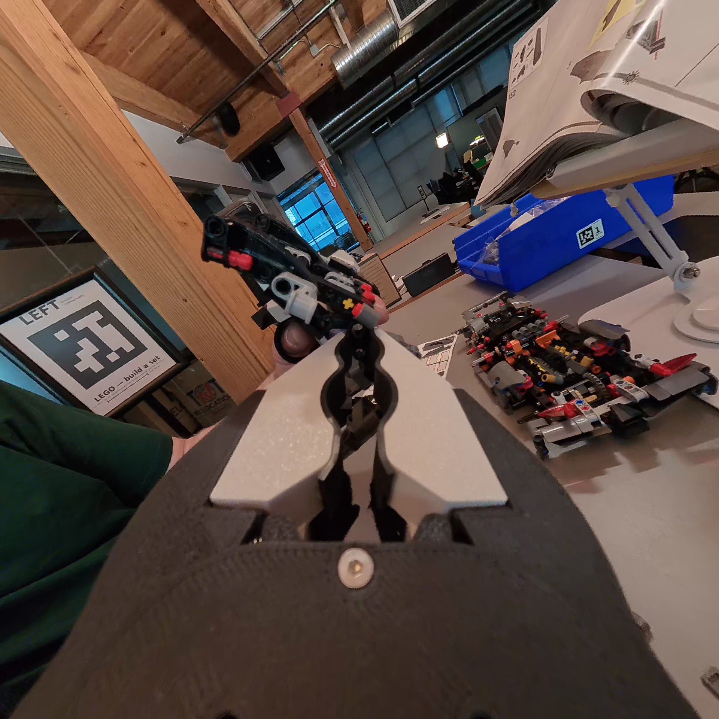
Input: What distance separates point (136,535) from the camera?
Output: 5.7 cm
Input: Distance to point (142,13) exceeds distance to point (12,192) by how much?
Output: 64.9 cm
Input: Looking at this photo, what's the depth of point (60,579)?
Output: 26.6 cm
Input: Distance of point (651,166) from the lens?
Output: 21.3 cm
Input: Which of point (634,132) or point (471,356) is the shorter distance from the camera?
Output: point (634,132)
Input: how far point (471,356) from point (12,192)
Output: 313.0 cm
Input: Can you estimate how far point (634,132) is from point (60,579)?
Output: 57.4 cm
